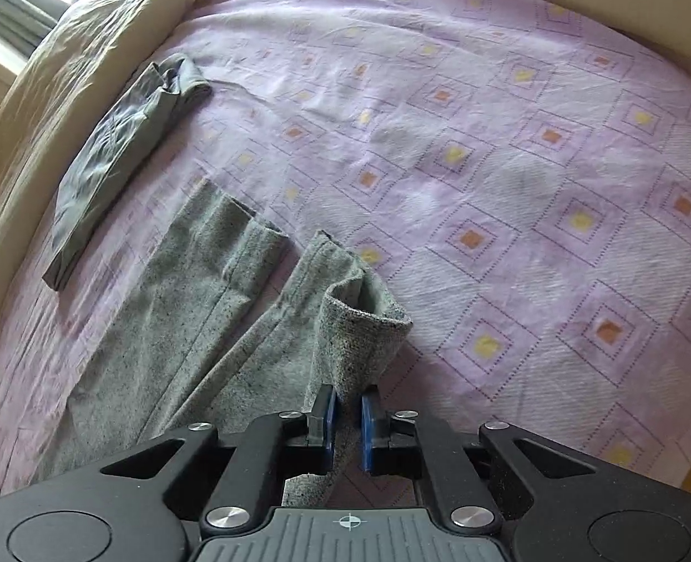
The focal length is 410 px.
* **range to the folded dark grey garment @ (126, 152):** 44 centimeters
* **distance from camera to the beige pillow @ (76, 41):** 82 centimeters
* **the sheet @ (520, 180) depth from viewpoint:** 21 centimeters
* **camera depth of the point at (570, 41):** 23 centimeters
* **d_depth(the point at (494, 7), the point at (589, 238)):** 9 centimeters
